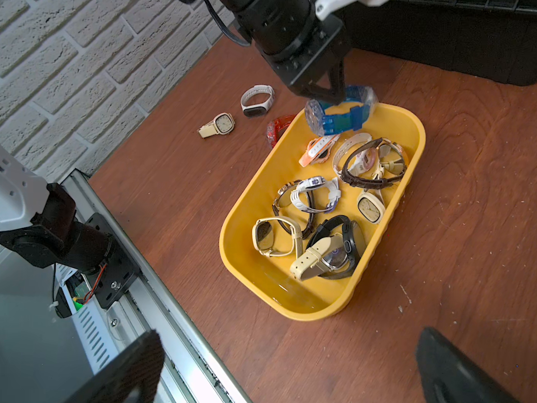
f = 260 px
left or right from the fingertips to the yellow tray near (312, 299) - Right
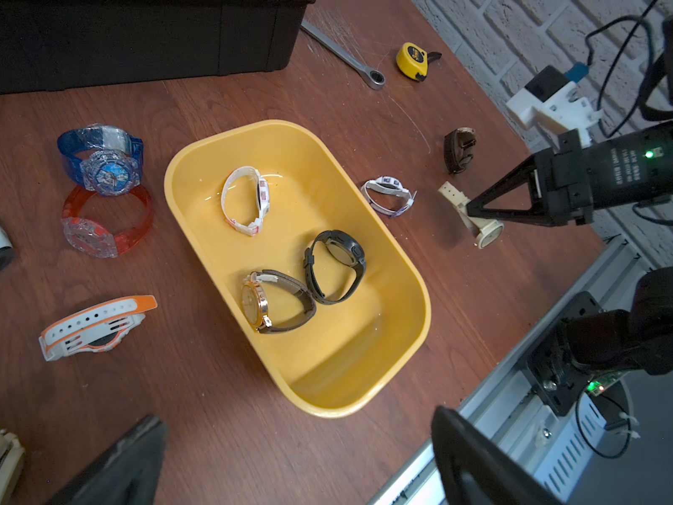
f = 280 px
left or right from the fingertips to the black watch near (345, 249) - Right
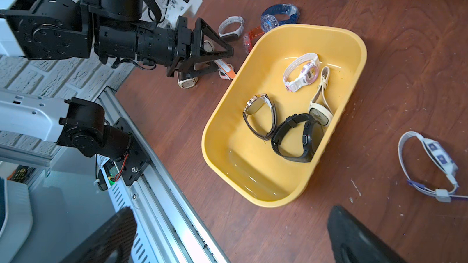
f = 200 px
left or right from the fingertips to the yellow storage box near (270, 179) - Right
